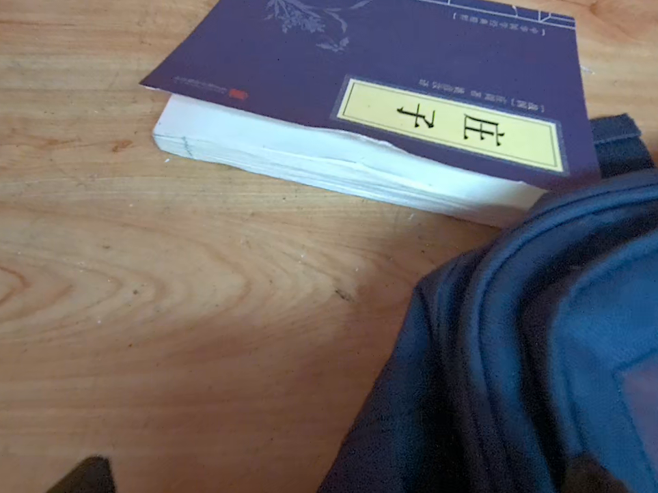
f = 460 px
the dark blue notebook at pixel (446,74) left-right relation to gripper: right
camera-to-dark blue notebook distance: 0.23 metres
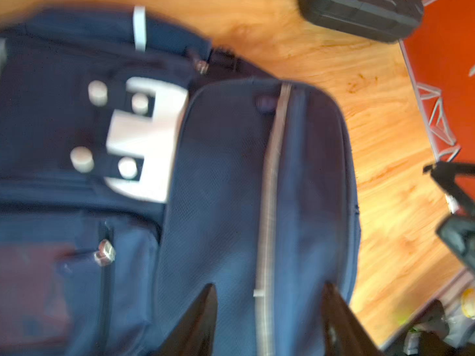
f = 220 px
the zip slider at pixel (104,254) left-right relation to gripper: left
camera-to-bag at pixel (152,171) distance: 0.21 metres
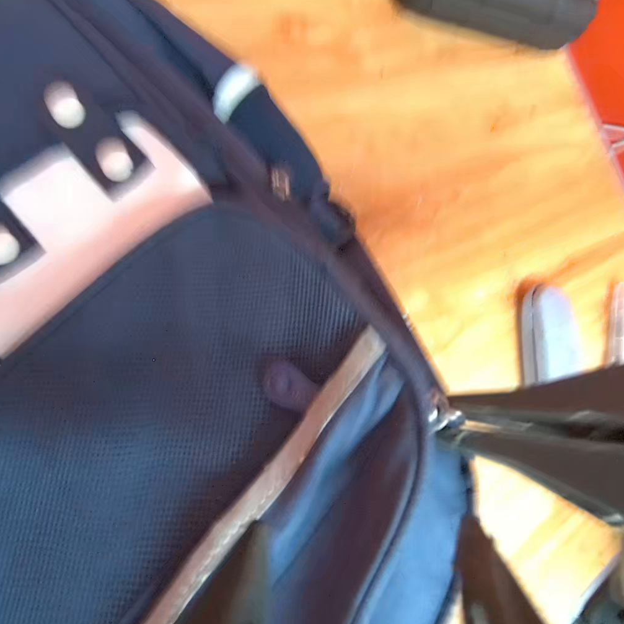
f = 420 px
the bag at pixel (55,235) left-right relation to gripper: left
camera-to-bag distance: 0.19 metres
